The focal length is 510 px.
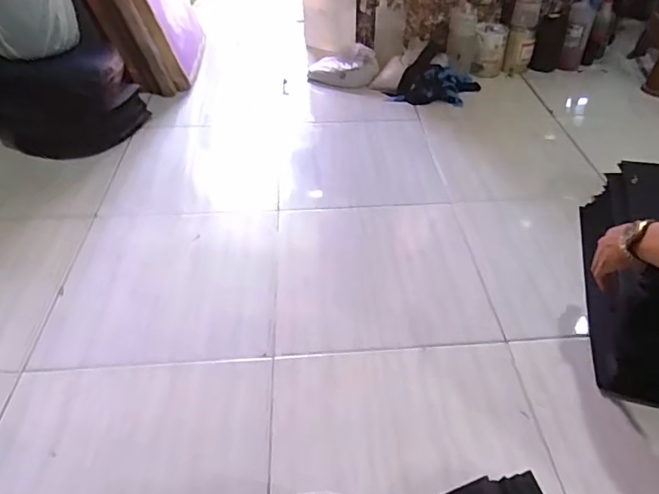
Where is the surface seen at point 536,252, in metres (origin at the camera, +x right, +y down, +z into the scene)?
(0.422, 0.012, 1.013)

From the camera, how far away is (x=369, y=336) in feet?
2.870

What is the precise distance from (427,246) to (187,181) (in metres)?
0.599

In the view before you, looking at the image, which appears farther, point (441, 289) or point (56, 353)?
point (441, 289)

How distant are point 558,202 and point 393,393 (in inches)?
24.68

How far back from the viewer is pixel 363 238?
41.37 inches

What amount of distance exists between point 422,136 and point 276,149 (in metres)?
0.382

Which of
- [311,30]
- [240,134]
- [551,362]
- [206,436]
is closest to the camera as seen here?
[206,436]

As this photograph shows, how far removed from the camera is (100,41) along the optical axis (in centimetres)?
143.7

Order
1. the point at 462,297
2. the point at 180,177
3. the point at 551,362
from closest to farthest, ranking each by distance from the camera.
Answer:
the point at 551,362 → the point at 462,297 → the point at 180,177

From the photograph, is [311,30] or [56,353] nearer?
[56,353]

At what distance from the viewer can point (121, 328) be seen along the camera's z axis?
0.893m

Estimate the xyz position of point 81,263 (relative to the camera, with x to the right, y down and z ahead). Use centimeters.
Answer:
(-47.1, 3.1, 99.3)

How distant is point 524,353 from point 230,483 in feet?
1.643

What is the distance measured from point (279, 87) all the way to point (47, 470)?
121.7 centimetres

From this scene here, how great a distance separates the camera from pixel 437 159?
1.226 m

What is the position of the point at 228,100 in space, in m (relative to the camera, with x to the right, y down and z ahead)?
(-0.297, -0.435, 1.517)

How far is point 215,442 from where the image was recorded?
73.4cm

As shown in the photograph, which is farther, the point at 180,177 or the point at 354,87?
the point at 354,87

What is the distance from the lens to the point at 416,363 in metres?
0.829

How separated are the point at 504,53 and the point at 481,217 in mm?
779

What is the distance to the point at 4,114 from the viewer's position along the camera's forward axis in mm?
1285

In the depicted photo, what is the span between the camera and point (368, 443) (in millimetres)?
728
